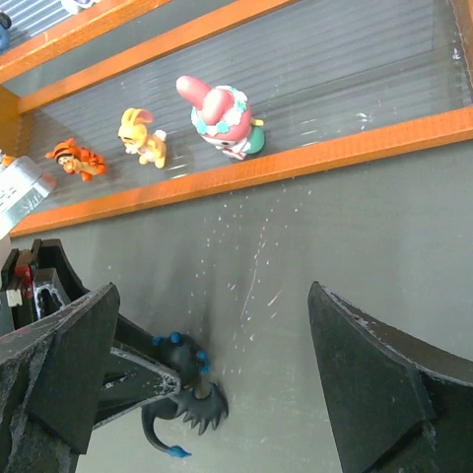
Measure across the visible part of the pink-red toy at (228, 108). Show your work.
True size ≈ 4.1 cm
Endpoints: (196, 128), (247, 97)
Size in the image = √((247 - 196)² + (128 - 97)²) = 60 px
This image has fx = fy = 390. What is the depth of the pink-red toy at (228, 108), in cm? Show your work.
Distance = focal length · true size / size in the image = 390 · 4.1 / 60 = 26.6 cm
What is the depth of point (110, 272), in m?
0.365
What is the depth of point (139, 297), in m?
0.342
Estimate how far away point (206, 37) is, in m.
0.383
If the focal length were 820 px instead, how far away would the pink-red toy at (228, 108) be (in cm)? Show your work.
Distance = focal length · true size / size in the image = 820 · 4.1 / 60 = 56.0 cm
